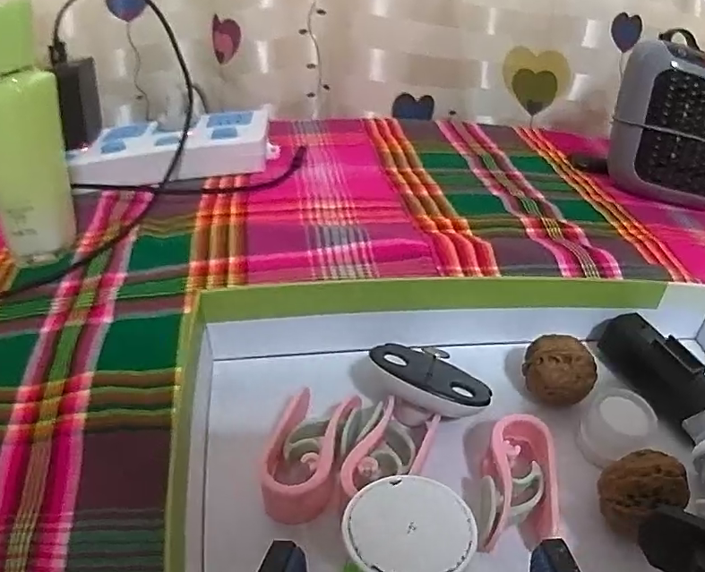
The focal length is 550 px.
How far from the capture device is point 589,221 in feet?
1.154

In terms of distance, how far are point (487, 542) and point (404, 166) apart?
0.304 meters

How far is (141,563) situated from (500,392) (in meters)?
0.146

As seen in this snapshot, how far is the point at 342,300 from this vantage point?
20.9cm

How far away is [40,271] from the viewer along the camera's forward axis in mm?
283

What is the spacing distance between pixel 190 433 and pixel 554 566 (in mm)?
114

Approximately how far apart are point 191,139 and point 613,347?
11.96 inches

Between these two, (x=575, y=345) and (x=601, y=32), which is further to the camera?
(x=601, y=32)

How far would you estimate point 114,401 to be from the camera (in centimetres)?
20.1

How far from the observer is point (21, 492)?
166 mm

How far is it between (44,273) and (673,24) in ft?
2.056

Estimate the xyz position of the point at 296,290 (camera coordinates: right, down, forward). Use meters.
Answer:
(-0.021, 0.001, 0.204)

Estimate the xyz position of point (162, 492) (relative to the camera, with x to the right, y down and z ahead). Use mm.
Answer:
(-65, 66, 168)

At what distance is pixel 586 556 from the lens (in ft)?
0.489

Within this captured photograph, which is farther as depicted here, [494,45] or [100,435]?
[494,45]

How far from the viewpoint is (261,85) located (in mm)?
490

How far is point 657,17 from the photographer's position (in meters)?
0.481

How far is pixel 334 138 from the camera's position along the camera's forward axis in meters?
0.447

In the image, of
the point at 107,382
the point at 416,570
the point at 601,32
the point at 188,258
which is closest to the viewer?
the point at 416,570

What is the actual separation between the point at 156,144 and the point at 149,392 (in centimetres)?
22.7

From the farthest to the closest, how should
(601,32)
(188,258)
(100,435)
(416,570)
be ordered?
1. (601,32)
2. (188,258)
3. (100,435)
4. (416,570)

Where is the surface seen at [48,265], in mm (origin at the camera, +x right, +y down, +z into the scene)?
(-177, -21, 289)

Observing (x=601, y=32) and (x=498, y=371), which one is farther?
(x=601, y=32)
